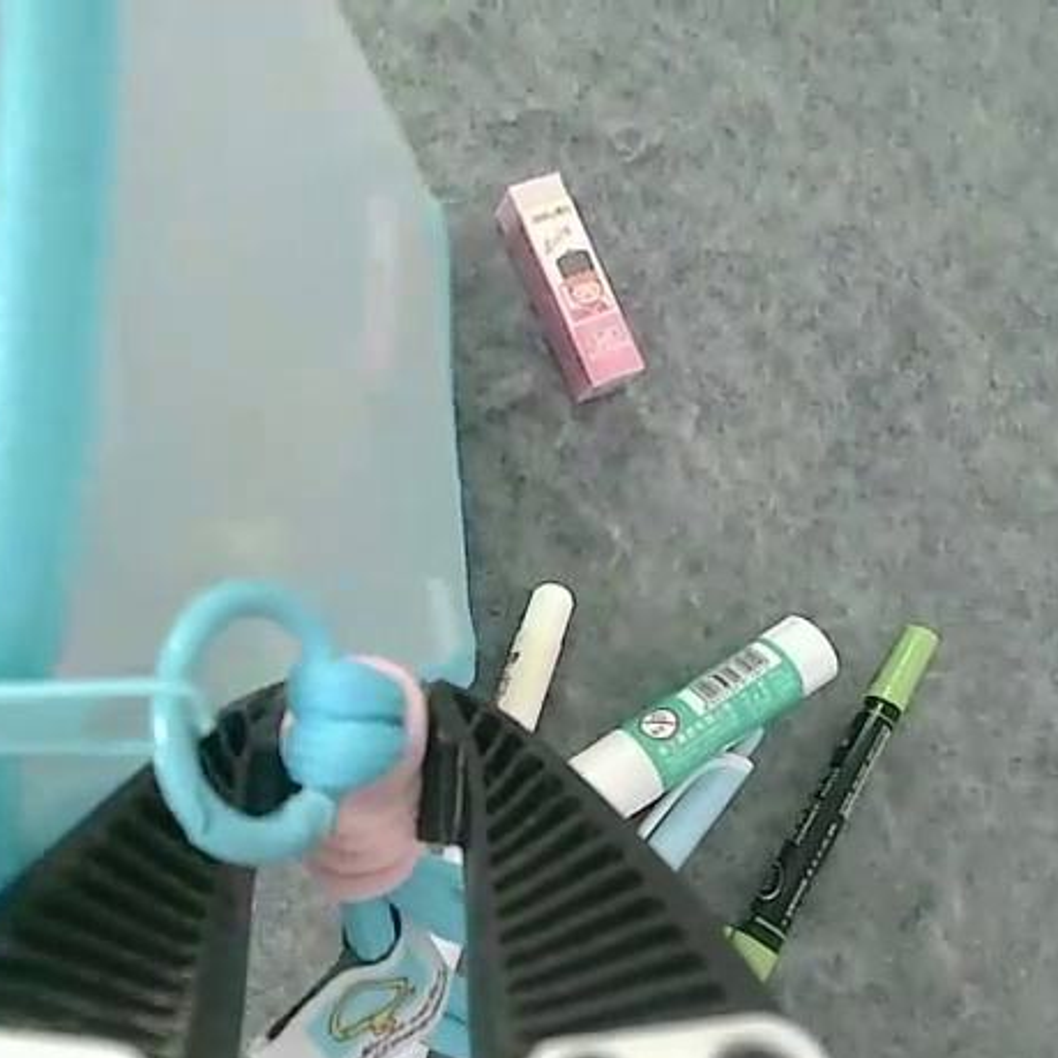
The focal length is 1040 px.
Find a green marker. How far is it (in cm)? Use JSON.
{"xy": [768, 934], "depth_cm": 27.0}
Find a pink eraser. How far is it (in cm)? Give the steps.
Location: (558, 266)
Edge pixels: (522, 182), (612, 387)
Apparent size = √((612 - 522)² + (387 - 182)²) = 224 px
True size ≈ 6.0 cm
Distance from the camera = focal length × true size / apparent size = 1040 × 6.0 / 224 = 27.9 cm
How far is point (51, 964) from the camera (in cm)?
8.4
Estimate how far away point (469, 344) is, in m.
0.282
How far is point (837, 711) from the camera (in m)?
0.290
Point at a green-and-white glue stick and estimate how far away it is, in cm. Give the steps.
Location: (660, 747)
Edge pixels: (689, 686), (728, 746)
Apparent size = √((728 - 689)² + (746 - 686)²) = 72 px
True size ≈ 1.8 cm
Distance from the camera = focal length × true size / apparent size = 1040 × 1.8 / 72 = 26.0 cm
